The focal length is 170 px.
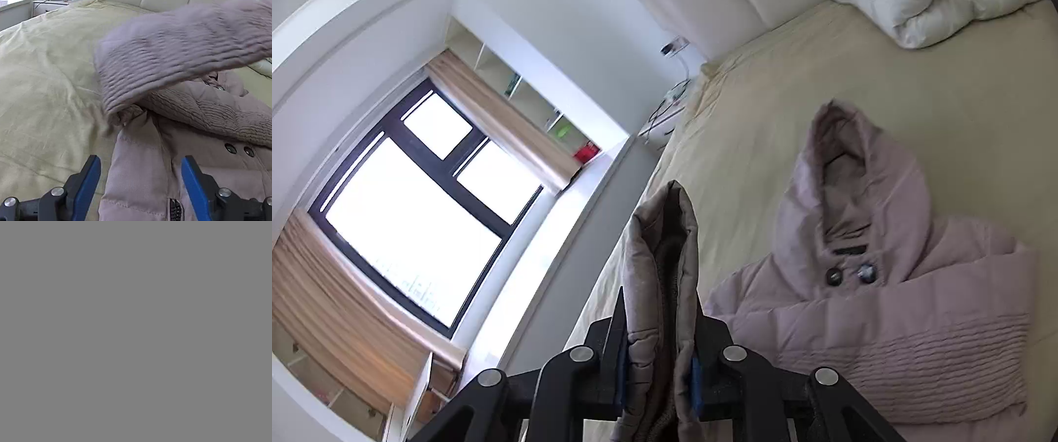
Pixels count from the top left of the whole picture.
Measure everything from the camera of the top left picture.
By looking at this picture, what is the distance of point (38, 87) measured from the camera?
9.91 inches

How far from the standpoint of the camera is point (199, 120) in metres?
0.252

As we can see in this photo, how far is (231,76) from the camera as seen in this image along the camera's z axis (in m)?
0.464

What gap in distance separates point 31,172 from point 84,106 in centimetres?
13.1

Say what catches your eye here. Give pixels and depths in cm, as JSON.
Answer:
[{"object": "mauve quilted hooded coat", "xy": [140, 190], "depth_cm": 16.1}]

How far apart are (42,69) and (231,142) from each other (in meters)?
0.376

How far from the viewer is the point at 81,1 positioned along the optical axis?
112.3cm

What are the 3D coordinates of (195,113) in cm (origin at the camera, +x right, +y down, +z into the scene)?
(9.0, 0.4, 25.1)

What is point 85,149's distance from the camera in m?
0.203

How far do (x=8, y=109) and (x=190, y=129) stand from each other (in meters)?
0.275

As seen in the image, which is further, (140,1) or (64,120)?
(140,1)

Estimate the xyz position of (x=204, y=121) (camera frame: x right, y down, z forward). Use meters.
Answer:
(0.106, 0.016, 0.254)

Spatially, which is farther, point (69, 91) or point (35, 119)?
point (69, 91)

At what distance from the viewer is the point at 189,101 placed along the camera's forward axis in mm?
260

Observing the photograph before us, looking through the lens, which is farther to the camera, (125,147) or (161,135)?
(161,135)

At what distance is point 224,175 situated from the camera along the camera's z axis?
0.658 feet

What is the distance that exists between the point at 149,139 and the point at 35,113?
0.519ft

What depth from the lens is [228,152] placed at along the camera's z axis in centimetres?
24.5
